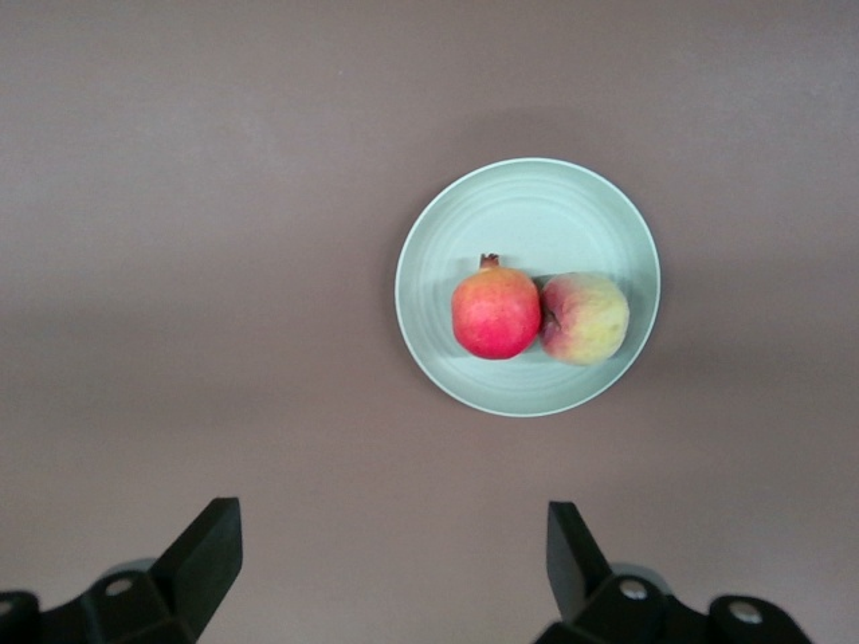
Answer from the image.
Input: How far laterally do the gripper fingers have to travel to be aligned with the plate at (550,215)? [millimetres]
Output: Right by 116 mm.
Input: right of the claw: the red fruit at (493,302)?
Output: Yes.
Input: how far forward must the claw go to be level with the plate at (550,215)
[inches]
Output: 11.8 in.
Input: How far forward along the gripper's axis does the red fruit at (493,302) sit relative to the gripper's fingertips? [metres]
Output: 0.248 m.
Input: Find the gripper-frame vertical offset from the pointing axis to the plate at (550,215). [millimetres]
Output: Up by 120 mm.
